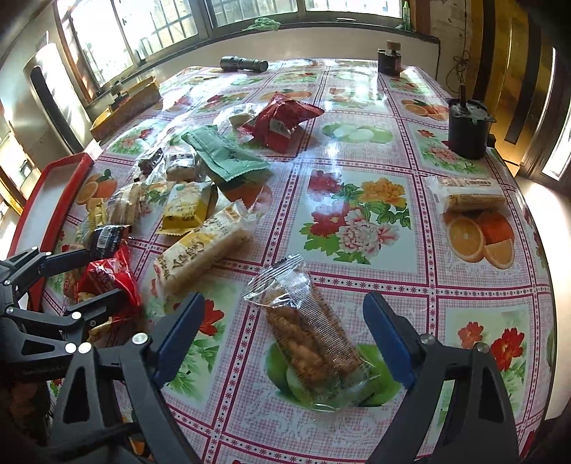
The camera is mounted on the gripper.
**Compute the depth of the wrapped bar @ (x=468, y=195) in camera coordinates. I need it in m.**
Roughly 0.140 meters

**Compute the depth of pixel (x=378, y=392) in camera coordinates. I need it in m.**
Roughly 0.096 meters

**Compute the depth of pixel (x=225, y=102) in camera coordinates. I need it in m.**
Roughly 0.340 meters

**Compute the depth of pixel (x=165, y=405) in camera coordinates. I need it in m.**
Roughly 0.041 meters

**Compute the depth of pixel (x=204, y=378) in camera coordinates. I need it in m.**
Roughly 0.116 meters

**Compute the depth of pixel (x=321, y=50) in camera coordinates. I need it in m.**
Roughly 0.854 meters

